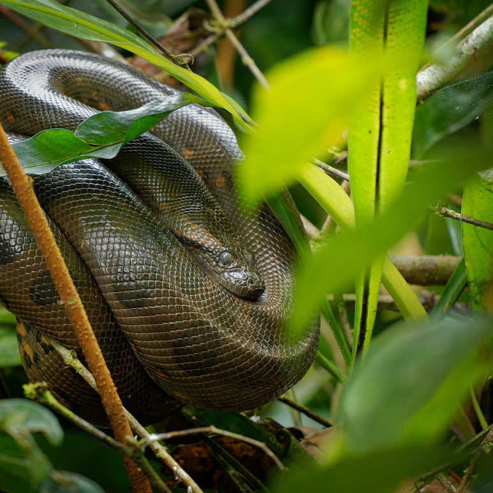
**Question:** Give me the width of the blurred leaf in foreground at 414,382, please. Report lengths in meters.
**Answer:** 0.078

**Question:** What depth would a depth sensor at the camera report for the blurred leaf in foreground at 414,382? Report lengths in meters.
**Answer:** 0.558

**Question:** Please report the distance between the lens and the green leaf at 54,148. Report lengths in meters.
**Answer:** 0.906

